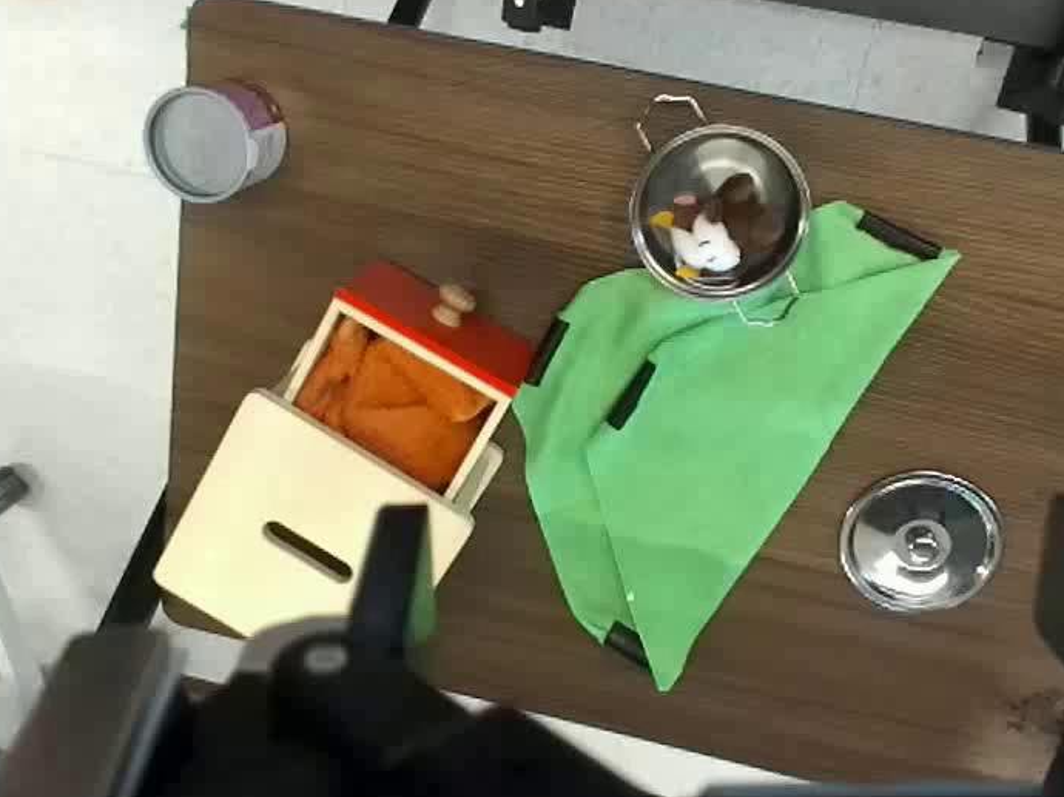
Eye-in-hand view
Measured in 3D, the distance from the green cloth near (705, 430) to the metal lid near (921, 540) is 0.151 metres.
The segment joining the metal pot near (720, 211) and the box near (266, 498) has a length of 0.310 metres.
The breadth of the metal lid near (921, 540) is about 0.098 metres.
